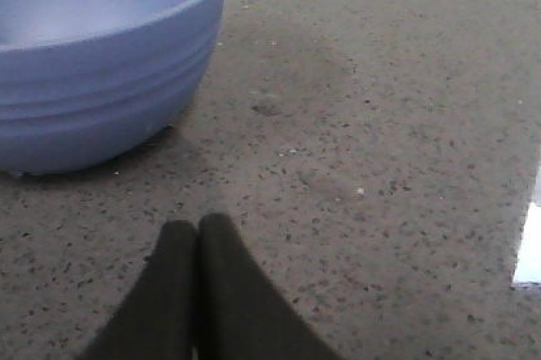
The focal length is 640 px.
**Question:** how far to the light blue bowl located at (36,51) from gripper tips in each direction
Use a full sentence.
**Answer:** From the current fingertip position, the light blue bowl is reached by moving 4.8cm to the left, 1.6cm up and 8.2cm forward.

